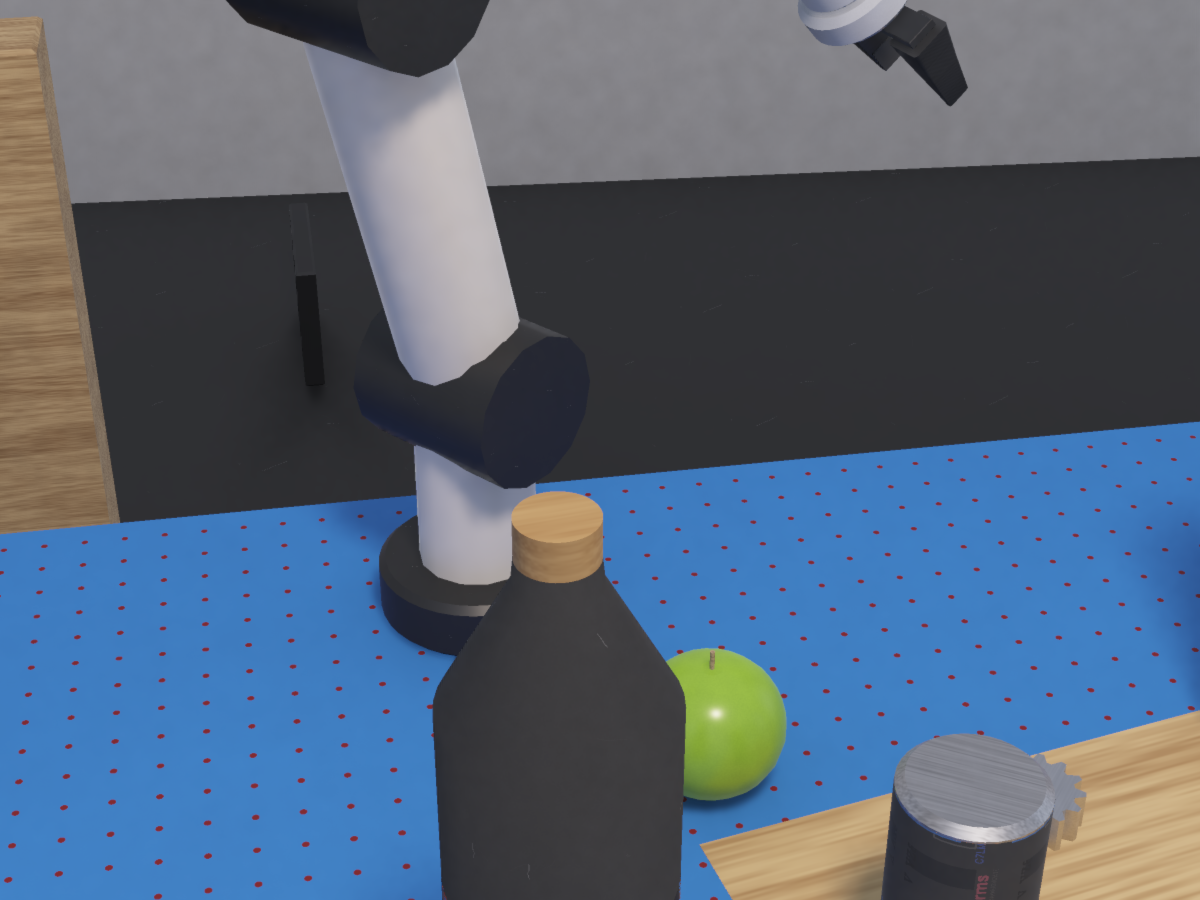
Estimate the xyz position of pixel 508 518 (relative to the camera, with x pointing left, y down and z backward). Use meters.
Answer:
(0.049, 0.037, -1.062)

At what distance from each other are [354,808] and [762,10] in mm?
2880

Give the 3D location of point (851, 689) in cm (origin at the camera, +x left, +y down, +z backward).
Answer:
(-13.5, 12.8, -105.8)

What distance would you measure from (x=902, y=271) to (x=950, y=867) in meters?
2.75

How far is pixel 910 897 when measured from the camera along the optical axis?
823 mm

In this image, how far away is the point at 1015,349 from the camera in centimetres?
324.0

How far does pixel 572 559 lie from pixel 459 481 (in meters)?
0.41

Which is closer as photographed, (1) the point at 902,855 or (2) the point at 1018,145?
(1) the point at 902,855

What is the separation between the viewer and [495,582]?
1.08 metres

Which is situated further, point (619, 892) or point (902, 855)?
point (902, 855)

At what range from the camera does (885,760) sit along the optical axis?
3.312ft

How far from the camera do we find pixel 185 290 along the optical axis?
11.188ft

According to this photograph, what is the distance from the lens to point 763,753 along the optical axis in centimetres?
95.3

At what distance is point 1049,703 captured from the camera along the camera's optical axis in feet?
3.44

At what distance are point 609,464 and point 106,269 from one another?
1089mm

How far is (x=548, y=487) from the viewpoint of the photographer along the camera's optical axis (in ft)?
4.02

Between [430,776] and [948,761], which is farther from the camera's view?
[430,776]

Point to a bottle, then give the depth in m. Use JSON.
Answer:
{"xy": [559, 731], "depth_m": 0.645}
